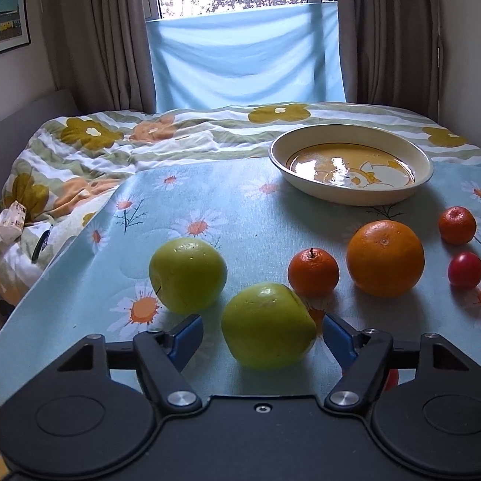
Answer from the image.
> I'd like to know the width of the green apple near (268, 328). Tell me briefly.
It measures about 4.5 centimeters.
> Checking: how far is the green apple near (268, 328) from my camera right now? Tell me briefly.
Estimated at 12.9 centimeters.
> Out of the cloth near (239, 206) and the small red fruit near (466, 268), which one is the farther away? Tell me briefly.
The cloth, I'd say.
